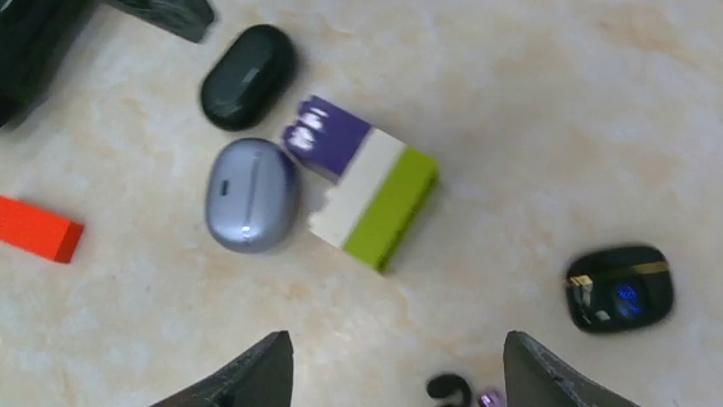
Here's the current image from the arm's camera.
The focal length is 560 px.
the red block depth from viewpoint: 31.9 cm
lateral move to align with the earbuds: Right by 2.3 cm
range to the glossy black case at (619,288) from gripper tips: 16.5 cm
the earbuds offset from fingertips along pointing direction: 5.8 cm
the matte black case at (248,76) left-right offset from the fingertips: Left by 8.8 cm
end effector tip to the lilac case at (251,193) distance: 17.8 cm
